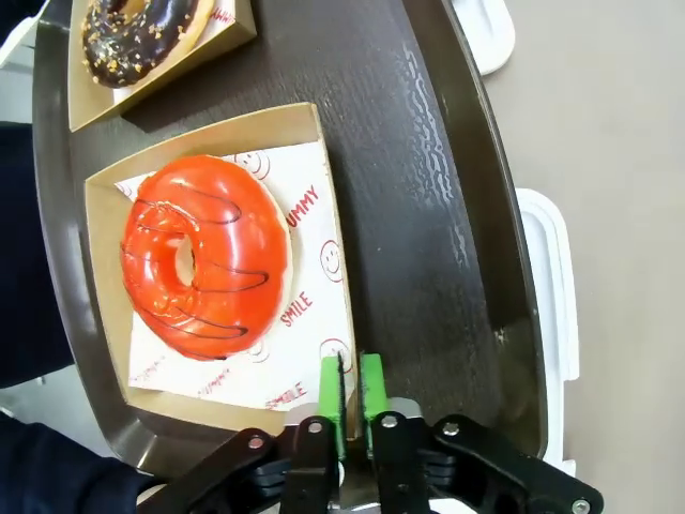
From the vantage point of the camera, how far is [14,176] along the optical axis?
0.351 meters

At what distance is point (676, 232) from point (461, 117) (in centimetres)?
31.1

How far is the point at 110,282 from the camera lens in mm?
198

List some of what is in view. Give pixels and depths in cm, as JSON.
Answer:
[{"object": "red-glazed donut", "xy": [203, 257], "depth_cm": 13.9}, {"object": "dark serving tray", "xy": [428, 214], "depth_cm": 16.2}]

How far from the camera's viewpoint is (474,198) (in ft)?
0.501

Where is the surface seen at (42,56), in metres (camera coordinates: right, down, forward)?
(-0.224, -0.154, 0.196)

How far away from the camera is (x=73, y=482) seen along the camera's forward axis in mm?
186

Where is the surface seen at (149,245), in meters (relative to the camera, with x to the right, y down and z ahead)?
(-0.082, -0.007, 0.150)

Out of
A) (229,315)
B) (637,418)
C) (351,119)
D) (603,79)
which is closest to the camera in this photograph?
(229,315)

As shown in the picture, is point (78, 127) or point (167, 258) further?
point (78, 127)

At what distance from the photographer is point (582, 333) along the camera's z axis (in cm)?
31.8

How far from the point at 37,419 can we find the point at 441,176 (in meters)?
3.651

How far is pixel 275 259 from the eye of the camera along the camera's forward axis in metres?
0.144

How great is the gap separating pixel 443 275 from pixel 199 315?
10.3 centimetres

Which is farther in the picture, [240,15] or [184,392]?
[184,392]

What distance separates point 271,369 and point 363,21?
0.165m

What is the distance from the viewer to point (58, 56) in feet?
0.676

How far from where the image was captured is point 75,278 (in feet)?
0.753
